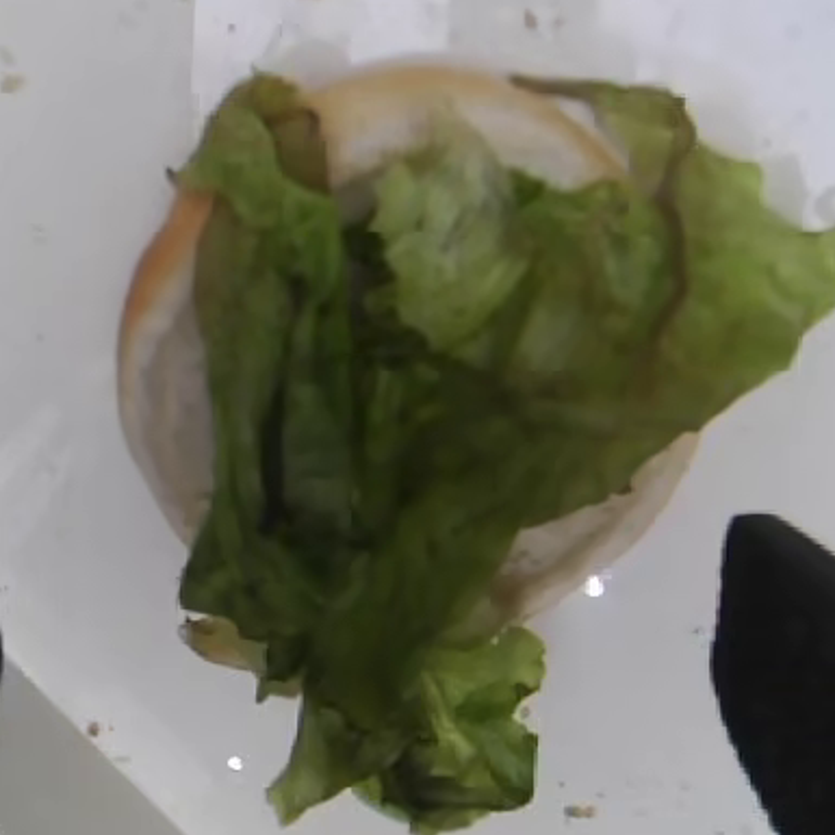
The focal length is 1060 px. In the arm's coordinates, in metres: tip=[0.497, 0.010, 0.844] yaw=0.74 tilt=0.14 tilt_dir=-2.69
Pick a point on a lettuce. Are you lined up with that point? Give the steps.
Lettuce: at (458, 445)
Going straight down, the gripper lands at: (380, 487)
Gap right in the image ≈ 0.010 m
Gap up in the image ≈ 0.005 m
Image right, in the arm's axes = (cos(yaw), sin(yaw)) = (cos(0.74), sin(0.74)) = (0.738, 0.674)
Image up, in the arm's axes = (-sin(yaw), cos(yaw)) = (-0.674, 0.738)
Move = gap right × image right + gap up × image up = 0.010 × (0.738, 0.674) + 0.005 × (-0.674, 0.738) = (0.004, 0.010) m
Target = tip + move = (0.497, 0.010) + (0.004, 0.010) = (0.501, 0.020) m
Distance to move = √(0.004² + 0.010²) = 0.011 m
Lined up (within 0.02 m)? 0.011 < 0.02, so yes
